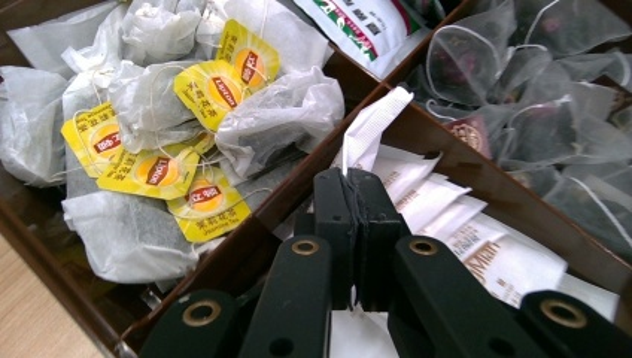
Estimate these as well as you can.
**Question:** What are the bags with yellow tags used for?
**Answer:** Making tea

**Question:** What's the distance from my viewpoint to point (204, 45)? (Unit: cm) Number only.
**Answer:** 15

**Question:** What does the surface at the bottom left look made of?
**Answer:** Light-coloured wood

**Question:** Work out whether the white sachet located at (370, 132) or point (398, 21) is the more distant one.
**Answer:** point (398, 21)

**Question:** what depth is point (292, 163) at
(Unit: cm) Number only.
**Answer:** 15

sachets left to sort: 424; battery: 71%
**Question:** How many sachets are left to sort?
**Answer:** There are 424 sachets left to sort.

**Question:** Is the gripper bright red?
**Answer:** No, the gripper is black.

